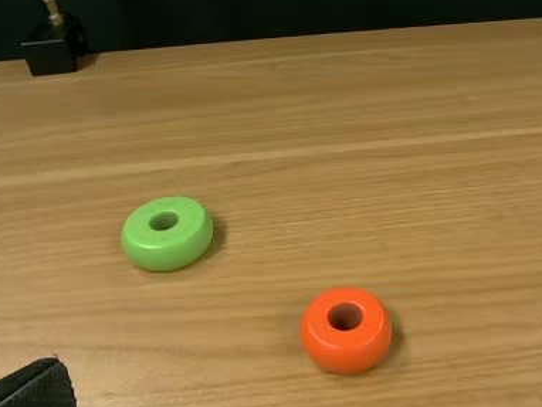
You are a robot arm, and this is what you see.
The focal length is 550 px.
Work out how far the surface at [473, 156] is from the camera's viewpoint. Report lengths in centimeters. It's roughly 38.5 cm from the lens.
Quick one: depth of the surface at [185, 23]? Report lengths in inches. 28.1 in or so.
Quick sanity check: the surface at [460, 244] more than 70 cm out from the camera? no
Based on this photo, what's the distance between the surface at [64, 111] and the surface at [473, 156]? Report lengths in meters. Approximately 0.355 m.
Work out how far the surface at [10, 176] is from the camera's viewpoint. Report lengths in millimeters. 435 mm or so.
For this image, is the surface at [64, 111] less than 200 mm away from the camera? no
